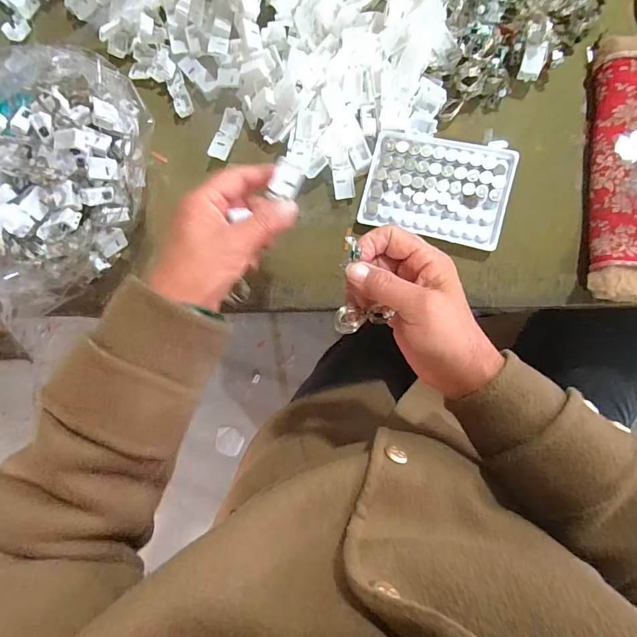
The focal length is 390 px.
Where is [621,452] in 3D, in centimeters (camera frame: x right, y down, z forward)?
(18.6, 8.2, 23.8)

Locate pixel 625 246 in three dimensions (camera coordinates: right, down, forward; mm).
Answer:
(259, -61, 328)

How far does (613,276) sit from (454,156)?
0.552ft

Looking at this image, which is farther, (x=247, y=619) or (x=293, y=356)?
(x=293, y=356)

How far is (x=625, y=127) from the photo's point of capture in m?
0.335

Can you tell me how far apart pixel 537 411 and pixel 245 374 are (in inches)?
36.56

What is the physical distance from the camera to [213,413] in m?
1.102

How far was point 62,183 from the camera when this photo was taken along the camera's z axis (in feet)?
1.153

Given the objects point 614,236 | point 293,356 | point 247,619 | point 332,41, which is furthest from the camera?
point 293,356

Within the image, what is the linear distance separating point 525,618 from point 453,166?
0.333 m

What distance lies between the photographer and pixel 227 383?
1.104 m

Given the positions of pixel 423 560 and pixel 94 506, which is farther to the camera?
pixel 94 506

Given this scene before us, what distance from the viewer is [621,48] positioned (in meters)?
0.331

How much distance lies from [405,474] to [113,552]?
208mm

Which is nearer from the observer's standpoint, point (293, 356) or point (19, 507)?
point (19, 507)

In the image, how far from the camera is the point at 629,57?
331 millimetres

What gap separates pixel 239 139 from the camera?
1.341ft

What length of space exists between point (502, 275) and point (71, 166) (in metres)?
0.403

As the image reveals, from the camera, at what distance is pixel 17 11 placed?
437 mm

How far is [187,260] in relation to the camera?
0.839ft

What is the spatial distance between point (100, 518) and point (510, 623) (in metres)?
0.240

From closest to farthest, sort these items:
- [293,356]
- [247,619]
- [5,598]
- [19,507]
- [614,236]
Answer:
[247,619], [5,598], [19,507], [614,236], [293,356]

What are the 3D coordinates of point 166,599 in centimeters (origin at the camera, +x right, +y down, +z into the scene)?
(-7.0, 13.0, 17.9)
